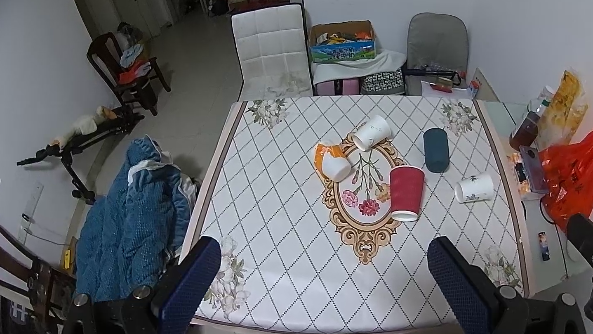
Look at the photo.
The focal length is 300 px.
Which side of the red ribbed paper cup near (405, 192) would I tap, right or left as seen in the image, to move it farther from the white chair near (272, 53)?
a) right
b) left
=> b
Wiping the photo from its left edge toward its right edge, which gets reached sooner, the blue jacket near (131, 209) or the red ribbed paper cup near (405, 192)?
a) the blue jacket
b) the red ribbed paper cup
=> a
Suppose a cable pulls the blue jacket near (131, 209) and the orange-and-white cup near (332, 160) toward the lens at the same speed. Does the orange-and-white cup near (332, 160) arrive first?
a) yes
b) no
=> a
Towing the blue jacket near (131, 209) and the red ribbed paper cup near (405, 192) away from the lens together, is the blue jacket near (131, 209) the trailing one?
a) no
b) yes
=> a
Told to pick the object farther right in the photo, which should the robot choose: the dark teal cup near (436, 150) or the blue jacket near (131, 209)?
a) the blue jacket
b) the dark teal cup
=> b
Always grabbing the leftmost remaining item in view, which of the dark teal cup near (436, 150) or the orange-and-white cup near (332, 160) gets picked second?
a) the orange-and-white cup
b) the dark teal cup
=> b
